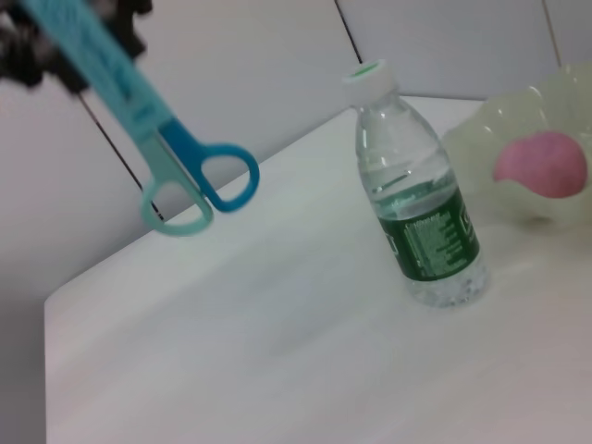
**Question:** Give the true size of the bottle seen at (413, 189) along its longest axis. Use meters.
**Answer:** 0.181 m

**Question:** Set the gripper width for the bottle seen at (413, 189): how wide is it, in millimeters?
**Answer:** 58 mm

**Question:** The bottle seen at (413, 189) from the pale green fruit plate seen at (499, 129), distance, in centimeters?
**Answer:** 22.4 cm

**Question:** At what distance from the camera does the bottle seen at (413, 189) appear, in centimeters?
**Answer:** 36.3 cm

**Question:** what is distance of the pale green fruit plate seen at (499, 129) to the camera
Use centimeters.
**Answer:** 54.2 cm

